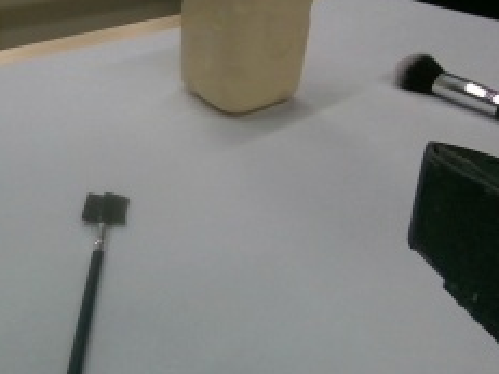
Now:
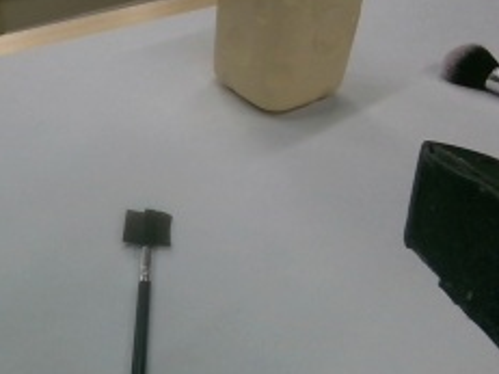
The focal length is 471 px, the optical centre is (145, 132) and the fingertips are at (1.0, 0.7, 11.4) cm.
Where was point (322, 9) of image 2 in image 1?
[272, 17]
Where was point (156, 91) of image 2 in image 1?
[128, 97]
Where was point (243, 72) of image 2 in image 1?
[205, 77]
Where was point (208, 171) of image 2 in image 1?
[168, 164]
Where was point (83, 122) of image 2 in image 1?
[58, 122]
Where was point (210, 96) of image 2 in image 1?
[178, 101]
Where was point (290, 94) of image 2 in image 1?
[248, 96]
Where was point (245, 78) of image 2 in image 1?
[207, 83]
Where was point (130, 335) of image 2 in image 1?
[80, 295]
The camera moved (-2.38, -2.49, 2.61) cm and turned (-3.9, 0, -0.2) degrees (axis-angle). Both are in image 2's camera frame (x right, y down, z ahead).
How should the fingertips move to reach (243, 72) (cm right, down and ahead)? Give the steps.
In image 1: (205, 77)
Lens distortion: small
With the camera's turn undone = (205, 77) rotated by (3.9, 0, 0.2) degrees = (206, 44)
Disparity in x = 206 - 243 = -37 px
Pixels from centre = 206 - 145 = 61 px
Depth = (focal length · move right - pixels from centre · move ahead) / disparity = (471 · (-2.38) - 61 · 2.61) / (-37) = (-1120.98 - 159.21) / (-37) = -1280.19 / (-37) = 34.6 cm
Right of the camera = (x - centre x) · depth / focal length = (243 - 145) · 34.6 / 471 = 7.2 cm
Down from the camera = (y - centre y) · depth / focal length = (72 - 132) · 34.6 / 471 = -4.4 cm
From the fingertips = (right, down, depth) - fingertips = (7.2, -4.4, 34.6) - (1.0, 0.7, 11.4) = (6.2, -5.1, 23.2) cm
If I closed now, would that point be between the fingertips? no
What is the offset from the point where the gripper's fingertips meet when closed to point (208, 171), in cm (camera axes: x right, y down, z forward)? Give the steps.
In image 1: (168, 164)
Lens distortion: small
With the camera's turn undone = (168, 164) rotated by (3.9, 0, 0.2) degrees = (168, 132)
Disparity in x = 168 - 208 = -40 px
Pixels from centre = 168 - 145 = 23 px
Depth = (focal length · move right - pixels from centre · move ahead) / disparity = (471 · (-2.38) - 23 · 2.61) / (-40) = (-1120.98 - 60.03) / (-40) = -1181.01 / (-40) = 29.5 cm
Right of the camera = (x - centre x) · depth / focal length = (208 - 145) · 29.5 / 471 = 3.9 cm
Down from the camera = (y - centre y) · depth / focal length = (171 - 132) · 29.5 / 471 = 2.4 cm
From the fingertips = (right, down, depth) - fingertips = (3.9, 2.4, 29.5) - (1.0, 0.7, 11.4) = (2.9, 1.7, 18.1) cm
If I closed now, would that point be between the fingertips? no
